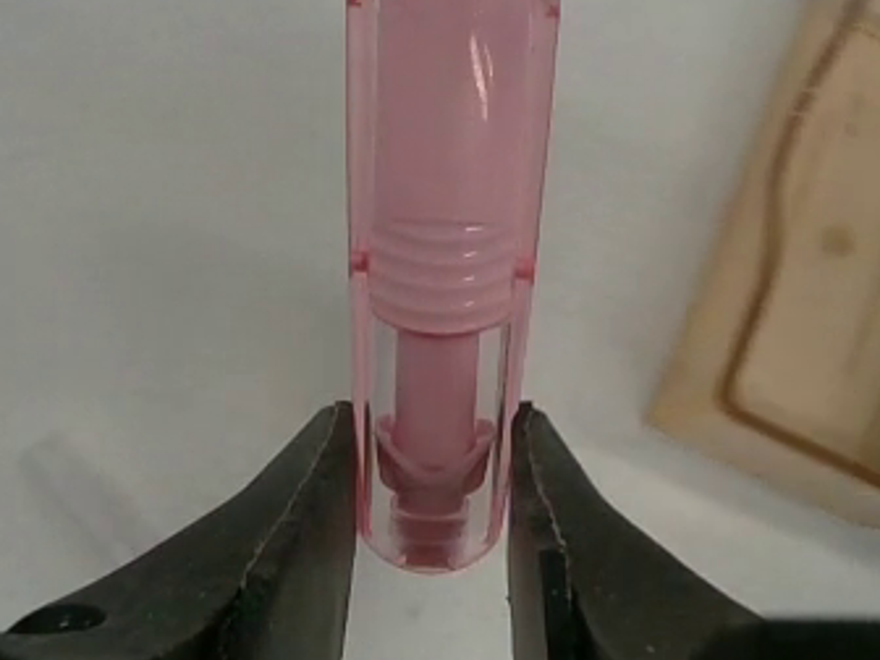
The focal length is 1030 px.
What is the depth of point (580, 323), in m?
0.290
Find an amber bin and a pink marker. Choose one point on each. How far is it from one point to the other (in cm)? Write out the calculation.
Amber bin: at (862, 360), depth ≈ 30.2 cm
Pink marker: at (451, 17), depth ≈ 12.5 cm
Gap in the image plane ≈ 12.7 cm
Depth gap = 30.2 - 12.5 = 17.7 cm
Distance = √(gap in the image plane² + depth gap²) = √(12.7² + 17.7²) = 21.8 cm
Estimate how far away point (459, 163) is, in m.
0.128
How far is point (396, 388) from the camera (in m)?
0.136
